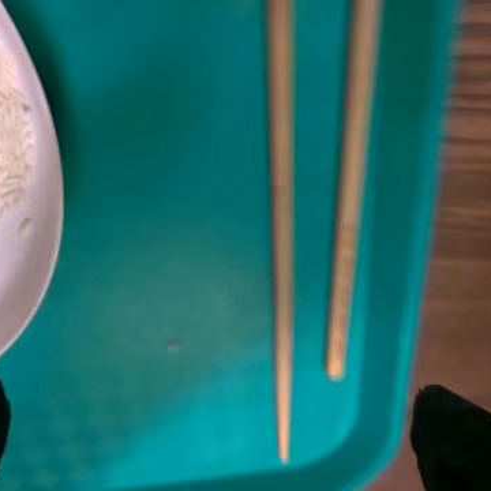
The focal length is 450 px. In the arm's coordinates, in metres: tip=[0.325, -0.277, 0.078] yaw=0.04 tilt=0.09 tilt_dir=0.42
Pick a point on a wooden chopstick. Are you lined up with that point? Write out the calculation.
Wooden chopstick: pixel (362, 115)
Spot straight below the gripper: (194, 250)
Error right in the picture ≈ 0.056 m
Error up in the picture ≈ 0.050 m
Picture right, in the arm's axes = (cos(yaw), sin(yaw)) = (cos(0.04), sin(0.04)) = (0.999, 0.040)
Picture up, in the arm's axes = (-sin(yaw), cos(yaw)) = (-0.040, 0.999)
Move = error right * picture right + error up * picture up = 0.056 * (0.999, 0.040) + 0.050 * (-0.040, 0.999) = (0.054, 0.052) m
Target = tip + move = (0.325, -0.277) + (0.054, 0.052) = (0.379, -0.225) m
Distance to move = sqrt(0.054^2 + 0.052^2) = 0.075 m
Lined up (within 0.02 m)? 0.075 >= 0.02, so no
